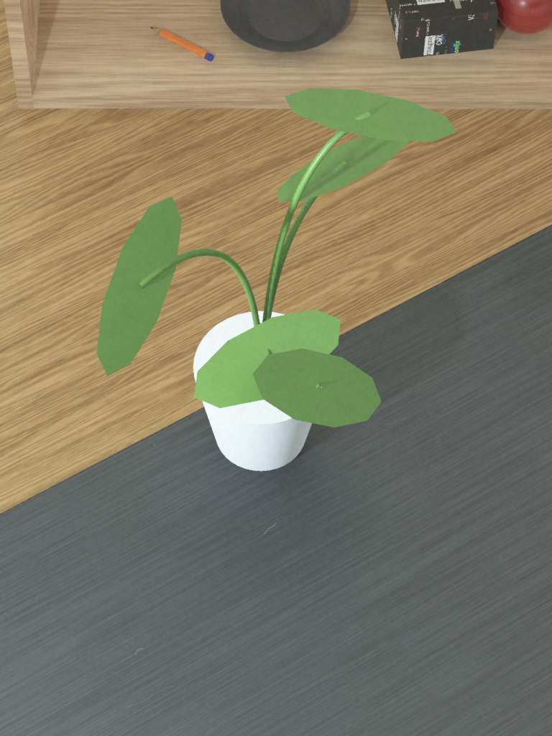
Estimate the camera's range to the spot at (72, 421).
2.18 metres

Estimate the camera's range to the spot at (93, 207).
2.34 metres

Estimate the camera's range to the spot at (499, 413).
1.33 metres

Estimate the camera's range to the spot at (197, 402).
2.20 metres

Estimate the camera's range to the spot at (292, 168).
2.38 metres

